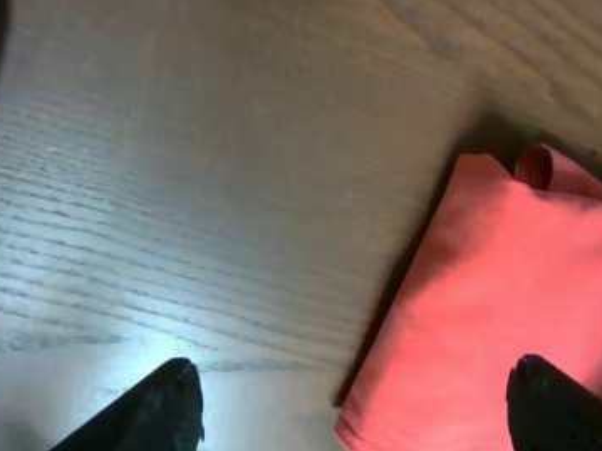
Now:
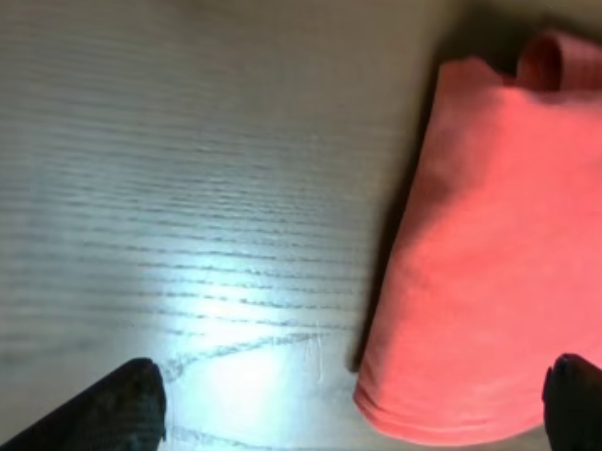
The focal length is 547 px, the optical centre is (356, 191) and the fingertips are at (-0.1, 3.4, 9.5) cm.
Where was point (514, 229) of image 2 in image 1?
[500, 293]
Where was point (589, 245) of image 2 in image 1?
[555, 317]
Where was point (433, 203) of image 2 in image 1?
[439, 263]
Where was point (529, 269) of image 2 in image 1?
[506, 329]
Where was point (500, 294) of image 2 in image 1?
[480, 347]
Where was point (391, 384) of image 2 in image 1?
[375, 417]
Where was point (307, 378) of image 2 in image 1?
[294, 405]
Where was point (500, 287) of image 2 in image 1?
[481, 341]
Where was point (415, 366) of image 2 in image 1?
[399, 402]
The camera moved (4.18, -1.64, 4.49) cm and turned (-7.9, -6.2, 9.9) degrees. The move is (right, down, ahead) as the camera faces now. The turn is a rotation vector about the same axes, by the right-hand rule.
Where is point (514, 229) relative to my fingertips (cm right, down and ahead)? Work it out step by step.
Same point in image 1: (500, 293)
Lens distortion: small
Corrected for the turn = (500, 293) rotated by (7.9, 6.2, -9.9) degrees = (572, 187)
Disparity in x = 572 - 514 = 58 px
Pixels from centre = 572 - 356 = 216 px
Depth = (focal length · move right - pixels from centre · move ahead) / disparity = (547 · 4.18 - 216 · 4.49) / 58 = (2286.46 - 969.84) / 58 = 1316.62 / 58 = 22.7 cm
Right of the camera = (x - centre x) · depth / focal length = (514 - 356) · 22.7 / 547 = 6.6 cm
Down from the camera = (y - centre y) · depth / focal length = (229 - 191) · 22.7 / 547 = 1.6 cm
From the fingertips = (right, down, depth) - fingertips = (6.6, 1.6, 22.7) - (-0.1, 3.4, 9.5) = (6.7, -1.8, 13.2) cm
Is that point where the fingertips would close? no
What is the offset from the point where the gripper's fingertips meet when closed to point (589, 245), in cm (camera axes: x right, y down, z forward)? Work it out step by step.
Same point in image 1: (555, 317)
Lens distortion: small
Corrected for the turn = (555, 317) rotated by (7.9, 6.2, -9.9) degrees = (634, 202)
Disparity in x = 634 - 589 = 45 px
Pixels from centre = 634 - 356 = 278 px
Depth = (focal length · move right - pixels from centre · move ahead) / disparity = (547 · 4.18 - 278 · 4.49) / 45 = (2286.46 - 1248.22) / 45 = 1038.24 / 45 = 23.1 cm
Right of the camera = (x - centre x) · depth / focal length = (589 - 356) · 23.1 / 547 = 9.8 cm
Down from the camera = (y - centre y) · depth / focal length = (245 - 191) · 23.1 / 547 = 2.3 cm
From the fingertips = (right, down, depth) - fingertips = (9.8, 2.3, 23.1) - (-0.1, 3.4, 9.5) = (9.9, -1.1, 13.6) cm
Is that point where the fingertips would close? no
